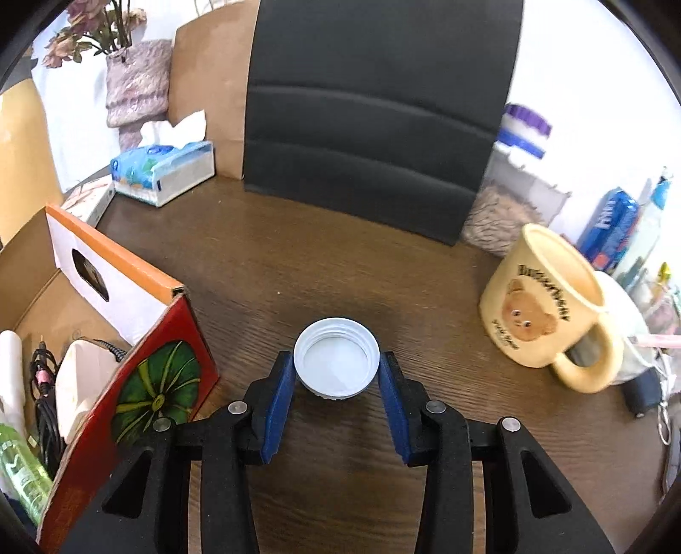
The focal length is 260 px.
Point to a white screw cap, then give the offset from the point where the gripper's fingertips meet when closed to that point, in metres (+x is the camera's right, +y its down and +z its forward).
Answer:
(336,356), offset (-0.001, -0.006, -0.014)

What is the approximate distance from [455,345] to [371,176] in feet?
0.559

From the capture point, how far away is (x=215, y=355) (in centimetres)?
13.9

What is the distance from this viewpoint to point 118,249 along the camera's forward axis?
0.289ft

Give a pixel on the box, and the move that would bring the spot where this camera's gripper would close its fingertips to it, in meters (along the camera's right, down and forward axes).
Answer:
[140,383], offset (-0.068, -0.004, -0.063)

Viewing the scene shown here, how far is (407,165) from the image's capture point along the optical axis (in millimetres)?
218

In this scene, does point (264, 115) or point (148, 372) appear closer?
point (148, 372)

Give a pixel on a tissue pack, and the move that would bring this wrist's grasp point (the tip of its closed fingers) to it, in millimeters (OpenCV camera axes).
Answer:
[161,170], offset (-194, -168, 91)

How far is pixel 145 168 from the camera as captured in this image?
211 millimetres

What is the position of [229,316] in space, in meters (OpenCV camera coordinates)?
(-0.070, 0.018, 0.160)

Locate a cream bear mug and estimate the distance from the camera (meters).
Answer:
[549, 307], 0.127 meters

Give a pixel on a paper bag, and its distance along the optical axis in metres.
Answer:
[208, 85], 0.238 metres

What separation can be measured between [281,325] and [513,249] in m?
0.173

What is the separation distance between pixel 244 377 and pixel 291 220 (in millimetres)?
162

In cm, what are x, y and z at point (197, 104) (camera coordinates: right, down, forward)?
(-19.4, -25.8, 26.1)

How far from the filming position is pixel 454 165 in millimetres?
204

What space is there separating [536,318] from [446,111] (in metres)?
0.182

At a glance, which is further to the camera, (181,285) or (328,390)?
(328,390)

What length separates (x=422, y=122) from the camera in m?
0.189

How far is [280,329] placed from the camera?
0.159 meters

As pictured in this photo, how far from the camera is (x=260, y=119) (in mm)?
223

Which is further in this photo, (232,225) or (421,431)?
(232,225)
